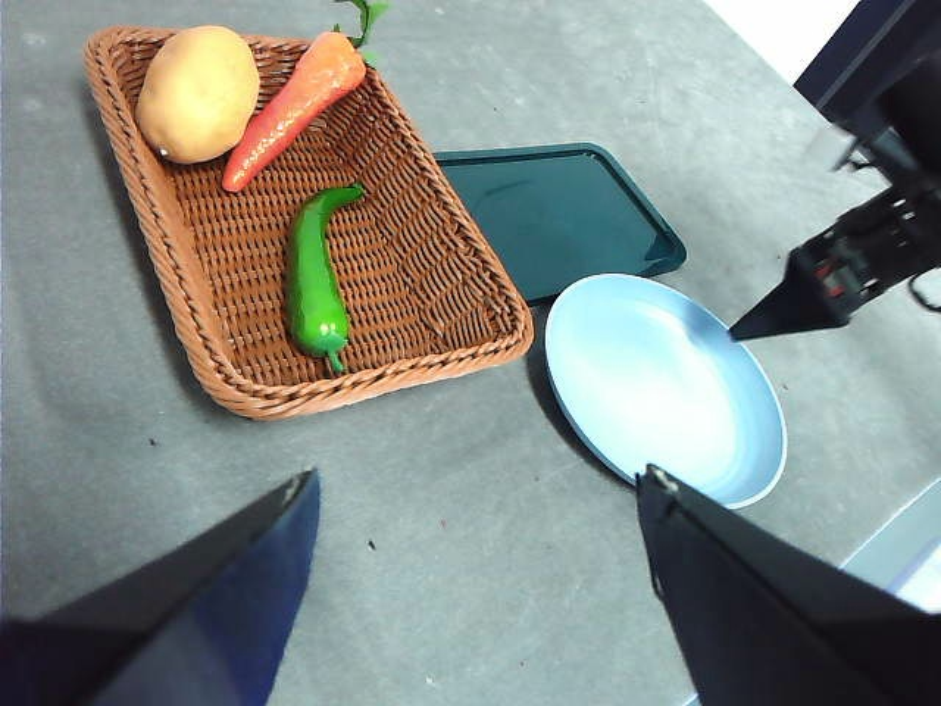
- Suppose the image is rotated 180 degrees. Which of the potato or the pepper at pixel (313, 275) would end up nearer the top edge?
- the pepper
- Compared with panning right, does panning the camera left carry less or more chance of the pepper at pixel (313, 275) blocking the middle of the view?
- more
